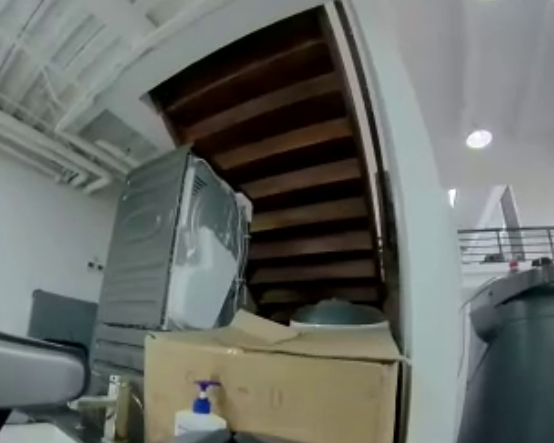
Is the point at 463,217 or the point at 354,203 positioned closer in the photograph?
the point at 354,203

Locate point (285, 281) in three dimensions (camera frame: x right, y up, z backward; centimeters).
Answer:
(7.8, -51.6, -238.2)

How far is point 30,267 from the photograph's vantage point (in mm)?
1865

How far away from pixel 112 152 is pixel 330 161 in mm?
1730

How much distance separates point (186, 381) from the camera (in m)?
0.440

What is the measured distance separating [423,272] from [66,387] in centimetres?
65.6

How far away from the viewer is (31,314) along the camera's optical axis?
5.370 ft

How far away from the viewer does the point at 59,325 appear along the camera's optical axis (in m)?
1.815

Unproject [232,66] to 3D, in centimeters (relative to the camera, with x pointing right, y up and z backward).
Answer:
(-25.1, 98.1, -170.5)

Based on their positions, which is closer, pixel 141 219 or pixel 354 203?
pixel 141 219

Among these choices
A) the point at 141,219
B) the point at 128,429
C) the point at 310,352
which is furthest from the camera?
the point at 141,219

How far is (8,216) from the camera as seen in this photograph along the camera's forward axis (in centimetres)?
179.8

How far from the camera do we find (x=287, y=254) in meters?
2.246

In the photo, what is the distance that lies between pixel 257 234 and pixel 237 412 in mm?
1943

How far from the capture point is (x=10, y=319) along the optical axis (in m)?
1.562

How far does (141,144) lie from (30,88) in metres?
1.083

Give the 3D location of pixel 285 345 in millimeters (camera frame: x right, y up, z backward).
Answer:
(18, -205, -433)

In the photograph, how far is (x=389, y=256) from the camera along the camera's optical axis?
2359 mm

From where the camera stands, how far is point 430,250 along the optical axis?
60.2 centimetres

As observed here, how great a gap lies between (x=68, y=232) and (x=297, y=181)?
221.7cm

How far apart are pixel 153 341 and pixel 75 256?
2.472m

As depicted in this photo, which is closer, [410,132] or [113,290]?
[410,132]

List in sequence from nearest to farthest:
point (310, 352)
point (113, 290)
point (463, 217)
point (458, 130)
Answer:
point (310, 352), point (113, 290), point (458, 130), point (463, 217)
